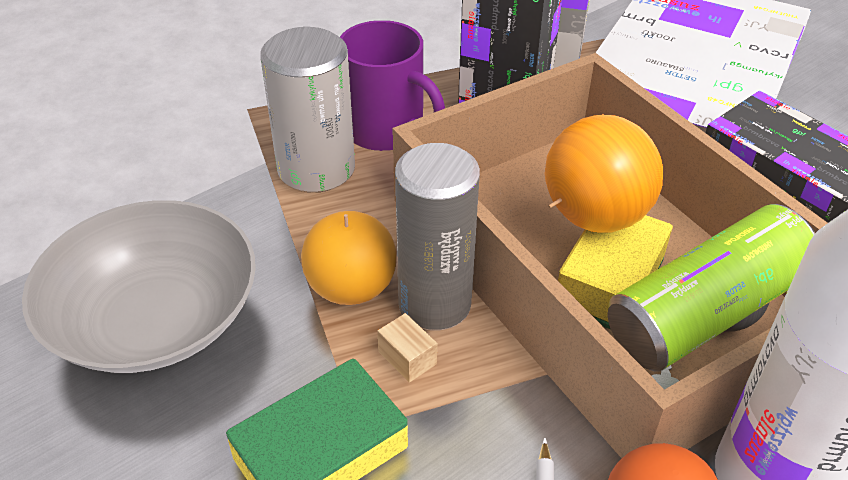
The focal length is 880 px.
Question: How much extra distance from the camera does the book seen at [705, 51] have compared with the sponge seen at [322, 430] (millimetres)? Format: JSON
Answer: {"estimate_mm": 313}

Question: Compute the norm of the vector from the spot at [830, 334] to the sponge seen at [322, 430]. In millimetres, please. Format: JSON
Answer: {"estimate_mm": 288}

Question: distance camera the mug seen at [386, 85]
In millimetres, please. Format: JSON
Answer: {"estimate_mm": 721}

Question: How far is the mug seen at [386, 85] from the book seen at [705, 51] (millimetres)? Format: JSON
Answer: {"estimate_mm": 330}

